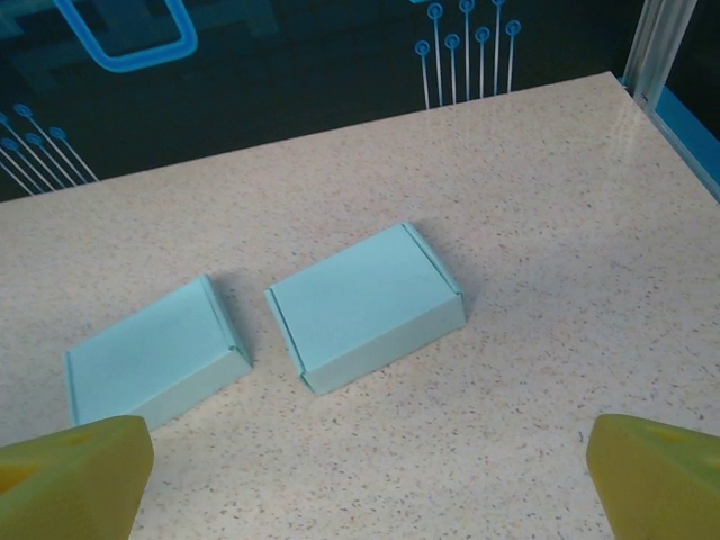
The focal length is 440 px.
the camera and the surface at (660, 495) more than 4.1 cm apart?
Yes.
the camera and the surface at (537, 141) more than 130 cm apart?
No.
the camera and the surface at (403, 263) more than 20 cm apart?
Yes.
the camera and the surface at (588, 162) more than 80 cm apart?
No.
the camera and the surface at (106, 52) more than 100 cm apart?
No.
